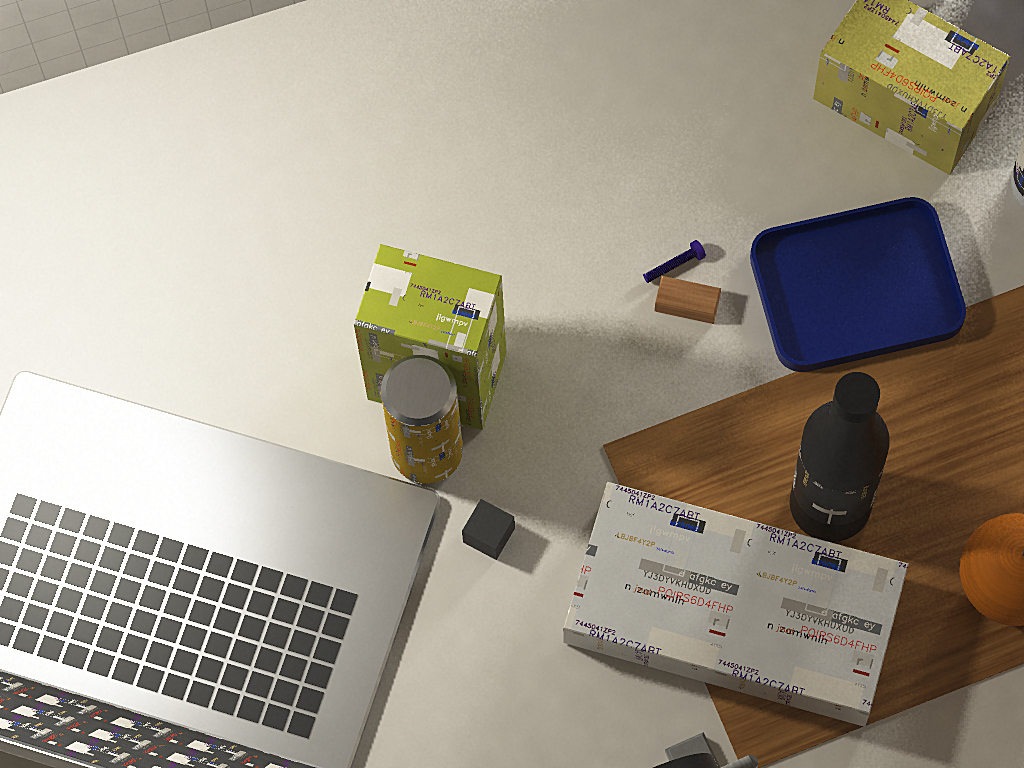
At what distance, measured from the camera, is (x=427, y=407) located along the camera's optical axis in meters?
2.145

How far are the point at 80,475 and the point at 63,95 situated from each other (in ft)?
1.036

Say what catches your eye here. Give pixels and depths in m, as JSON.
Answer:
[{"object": "tray", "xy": [857, 284], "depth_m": 2.310}, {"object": "bottle", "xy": [840, 461], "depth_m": 2.099}]

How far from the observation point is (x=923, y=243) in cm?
232.1

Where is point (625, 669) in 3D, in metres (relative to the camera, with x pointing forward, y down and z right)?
(2.215, 0.205, 0.081)

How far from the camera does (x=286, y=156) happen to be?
7.749ft

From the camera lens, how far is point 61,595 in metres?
2.229

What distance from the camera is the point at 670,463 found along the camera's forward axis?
226.7 cm

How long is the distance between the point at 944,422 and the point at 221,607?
546 millimetres

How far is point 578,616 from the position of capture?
2.187 m

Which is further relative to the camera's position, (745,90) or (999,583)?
(745,90)

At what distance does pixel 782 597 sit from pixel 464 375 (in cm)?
27.5

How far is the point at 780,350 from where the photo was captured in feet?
7.482

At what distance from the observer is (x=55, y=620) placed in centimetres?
222.3

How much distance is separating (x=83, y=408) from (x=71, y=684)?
21.0cm

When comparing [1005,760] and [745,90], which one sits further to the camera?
[745,90]

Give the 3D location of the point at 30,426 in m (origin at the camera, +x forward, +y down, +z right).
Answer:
(2.276, 0.031, -0.355)
